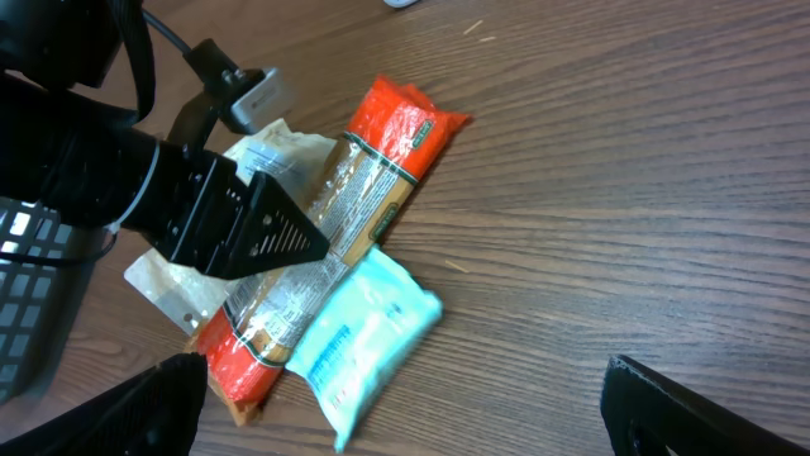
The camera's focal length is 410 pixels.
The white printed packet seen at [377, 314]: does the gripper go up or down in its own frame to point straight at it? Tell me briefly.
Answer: Move down.
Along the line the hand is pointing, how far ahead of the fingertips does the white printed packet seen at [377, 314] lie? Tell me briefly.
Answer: 16.2 cm in the pointing direction.
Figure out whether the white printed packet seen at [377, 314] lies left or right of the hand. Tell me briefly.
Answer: Pretty sure it's left.
